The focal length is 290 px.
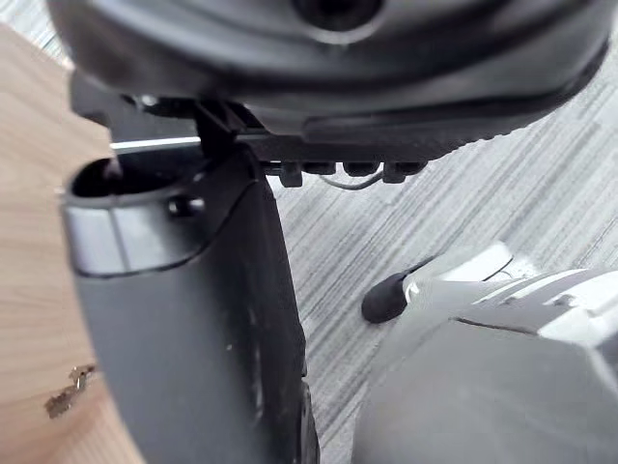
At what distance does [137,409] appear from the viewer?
48 millimetres

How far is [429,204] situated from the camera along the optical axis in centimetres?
62.6

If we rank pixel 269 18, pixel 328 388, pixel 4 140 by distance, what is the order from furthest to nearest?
pixel 328 388 > pixel 4 140 > pixel 269 18

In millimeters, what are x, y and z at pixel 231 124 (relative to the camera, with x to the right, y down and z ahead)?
(-18, -25, 63)

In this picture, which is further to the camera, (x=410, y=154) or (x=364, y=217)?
(x=364, y=217)

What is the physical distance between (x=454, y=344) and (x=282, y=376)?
0.239ft

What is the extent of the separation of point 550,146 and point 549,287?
66.1 cm

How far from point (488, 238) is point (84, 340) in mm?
768

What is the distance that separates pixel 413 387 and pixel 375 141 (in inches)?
3.33

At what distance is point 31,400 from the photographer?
43.8 centimetres

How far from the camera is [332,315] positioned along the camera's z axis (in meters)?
0.63

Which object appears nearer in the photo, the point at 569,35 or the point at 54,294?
the point at 569,35

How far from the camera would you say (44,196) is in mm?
329

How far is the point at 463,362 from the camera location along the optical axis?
9.5cm

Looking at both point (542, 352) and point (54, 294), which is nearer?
point (542, 352)

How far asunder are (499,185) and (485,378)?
632mm

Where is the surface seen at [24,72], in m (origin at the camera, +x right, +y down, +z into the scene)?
(-0.269, -0.154, 0.260)

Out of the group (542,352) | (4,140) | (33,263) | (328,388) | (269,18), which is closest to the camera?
(269,18)

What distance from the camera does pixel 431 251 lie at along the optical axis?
60.7 centimetres

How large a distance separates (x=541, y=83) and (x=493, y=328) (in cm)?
8.1

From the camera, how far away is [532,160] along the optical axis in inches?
23.36

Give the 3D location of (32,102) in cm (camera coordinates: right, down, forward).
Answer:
(-27.6, -13.3, 27.8)

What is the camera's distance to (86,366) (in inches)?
20.76
